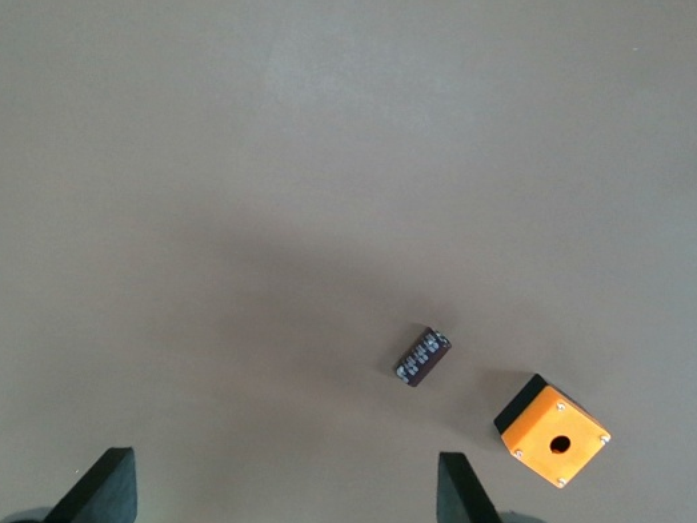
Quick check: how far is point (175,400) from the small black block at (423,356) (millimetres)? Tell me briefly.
Around 284 mm.
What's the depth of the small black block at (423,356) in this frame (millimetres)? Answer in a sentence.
It's roughly 543 mm from the lens.
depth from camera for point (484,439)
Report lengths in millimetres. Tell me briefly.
Maybe 589 mm.
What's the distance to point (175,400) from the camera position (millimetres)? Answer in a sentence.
That's 576 mm.
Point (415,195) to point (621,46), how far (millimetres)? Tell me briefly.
approx 237 mm
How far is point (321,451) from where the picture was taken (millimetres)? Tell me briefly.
About 590 mm from the camera.
